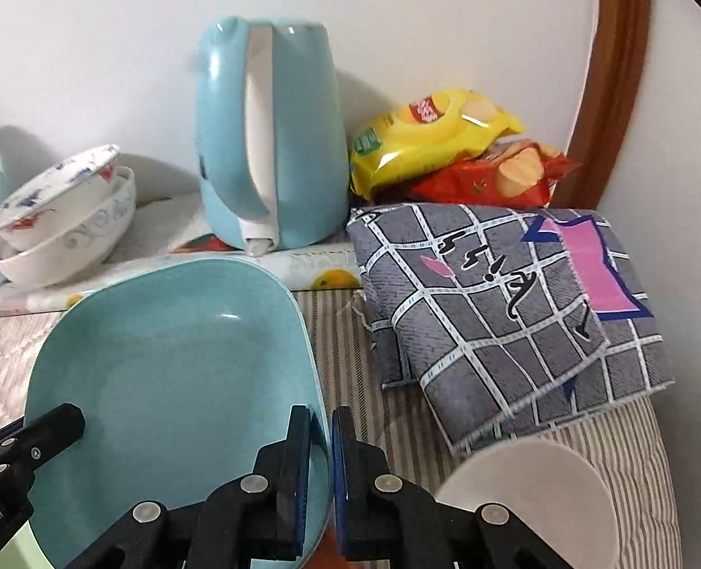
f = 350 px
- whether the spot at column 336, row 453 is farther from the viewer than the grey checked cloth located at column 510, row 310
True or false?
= false
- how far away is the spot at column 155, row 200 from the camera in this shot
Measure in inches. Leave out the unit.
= 15.7
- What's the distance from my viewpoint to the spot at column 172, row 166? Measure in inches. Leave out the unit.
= 15.1
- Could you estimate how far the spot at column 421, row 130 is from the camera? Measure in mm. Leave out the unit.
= 311
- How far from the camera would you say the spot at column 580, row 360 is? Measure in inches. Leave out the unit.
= 8.3
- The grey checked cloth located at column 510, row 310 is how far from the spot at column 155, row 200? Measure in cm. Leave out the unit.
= 42.9
